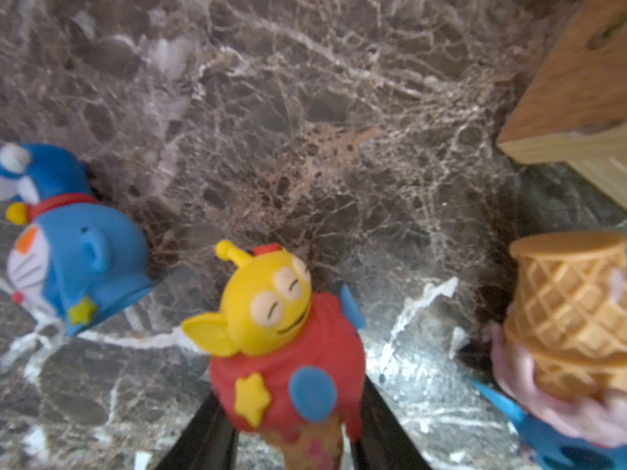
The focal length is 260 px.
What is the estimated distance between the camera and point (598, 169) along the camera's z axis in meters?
0.08

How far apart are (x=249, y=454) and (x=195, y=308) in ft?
0.20

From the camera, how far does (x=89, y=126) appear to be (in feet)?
0.25

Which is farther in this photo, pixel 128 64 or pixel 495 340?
pixel 495 340

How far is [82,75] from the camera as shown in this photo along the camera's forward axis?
0.239 ft

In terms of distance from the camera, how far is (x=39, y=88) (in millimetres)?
72

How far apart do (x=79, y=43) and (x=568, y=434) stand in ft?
0.58

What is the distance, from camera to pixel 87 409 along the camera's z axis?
0.09 m

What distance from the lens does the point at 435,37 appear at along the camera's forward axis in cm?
8.2

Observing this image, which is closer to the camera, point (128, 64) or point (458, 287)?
point (128, 64)

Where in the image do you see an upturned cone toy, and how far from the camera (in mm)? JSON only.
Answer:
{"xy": [575, 309], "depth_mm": 75}

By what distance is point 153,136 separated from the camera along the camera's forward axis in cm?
7.8

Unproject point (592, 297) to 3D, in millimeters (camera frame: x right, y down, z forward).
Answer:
(72, 15, 73)

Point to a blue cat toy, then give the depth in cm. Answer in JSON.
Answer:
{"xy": [78, 260], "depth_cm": 5.8}

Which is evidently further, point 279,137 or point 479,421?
point 479,421

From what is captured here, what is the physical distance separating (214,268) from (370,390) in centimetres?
6.1

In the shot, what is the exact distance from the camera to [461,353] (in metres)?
0.10

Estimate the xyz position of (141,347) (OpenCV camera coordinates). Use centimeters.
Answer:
(-6.1, 3.8, 9.0)

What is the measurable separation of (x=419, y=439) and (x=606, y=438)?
0.183 ft

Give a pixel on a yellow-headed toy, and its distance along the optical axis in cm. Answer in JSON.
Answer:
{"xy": [274, 317], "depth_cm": 5.9}
